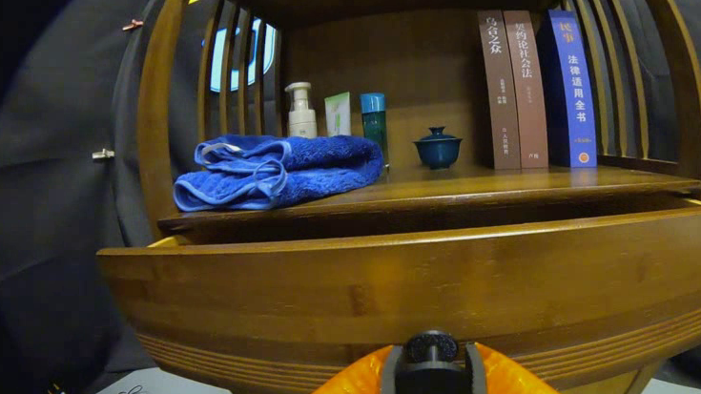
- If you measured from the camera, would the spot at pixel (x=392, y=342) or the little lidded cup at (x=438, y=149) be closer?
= spot at pixel (x=392, y=342)
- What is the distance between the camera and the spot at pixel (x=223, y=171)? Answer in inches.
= 11.2
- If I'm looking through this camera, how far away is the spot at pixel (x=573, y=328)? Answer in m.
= 0.117
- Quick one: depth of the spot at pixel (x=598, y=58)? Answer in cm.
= 31.8
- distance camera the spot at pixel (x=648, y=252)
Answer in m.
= 0.104
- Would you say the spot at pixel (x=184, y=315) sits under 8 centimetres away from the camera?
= no
